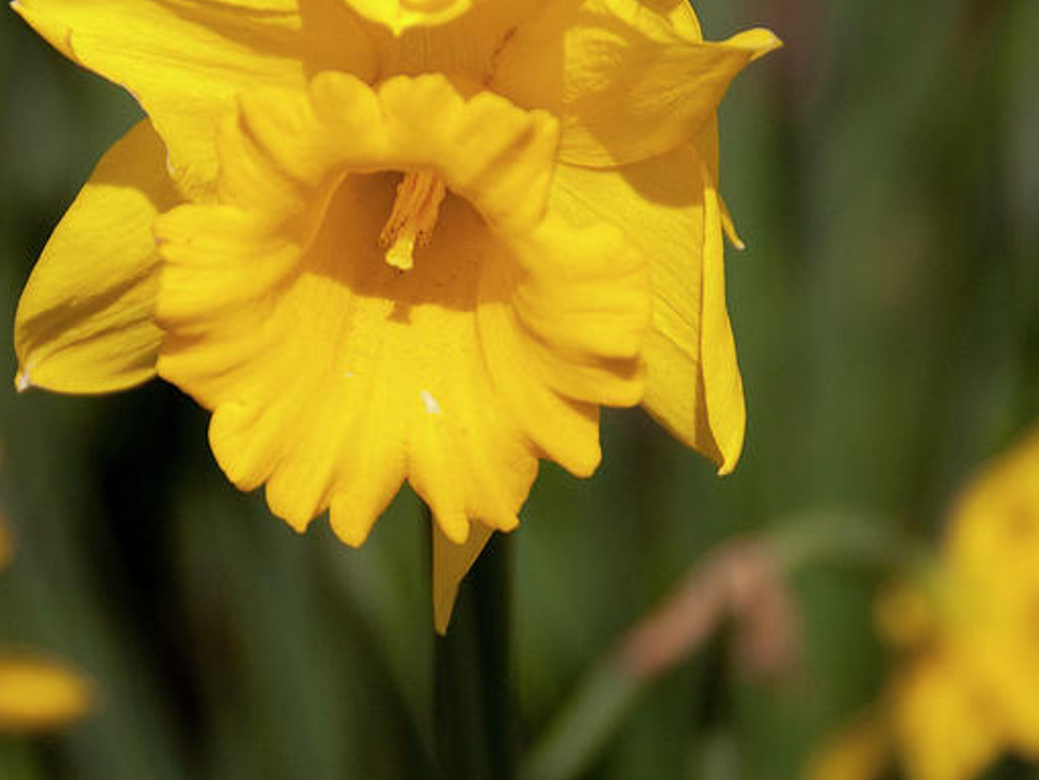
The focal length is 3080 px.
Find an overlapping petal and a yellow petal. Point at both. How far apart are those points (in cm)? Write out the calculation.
Overlapping petal: at (98, 277), depth ≈ 31.2 cm
Yellow petal: at (190, 41), depth ≈ 30.3 cm
Difference across the image ≈ 2.6 cm
Depth difference = 31.2 - 30.3 = 0.9 cm
Straight-line distance = sqrt(difference across the image^2 + depth difference^2) = sqrt(2.6^2 + 0.9^2) = 2.8 cm
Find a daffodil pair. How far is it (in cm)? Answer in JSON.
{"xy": [428, 31], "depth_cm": 30.5}
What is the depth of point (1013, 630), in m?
0.464
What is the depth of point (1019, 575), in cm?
47.2
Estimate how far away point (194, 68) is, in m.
0.303
